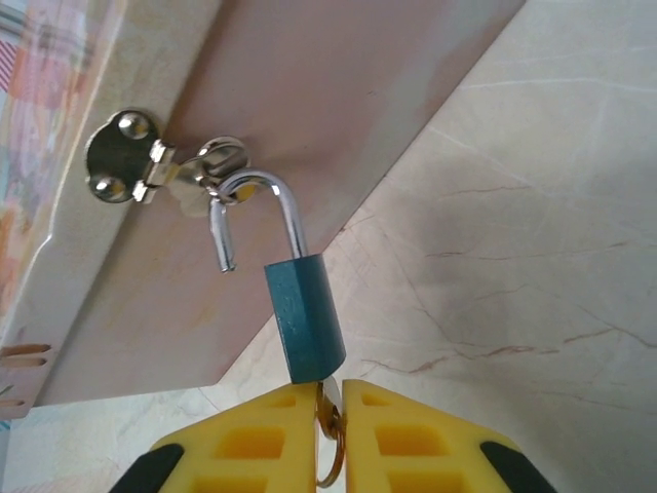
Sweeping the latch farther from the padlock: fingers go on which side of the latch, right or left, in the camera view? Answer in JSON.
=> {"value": "right"}
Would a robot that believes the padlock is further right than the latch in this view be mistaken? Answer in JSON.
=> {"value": "no"}
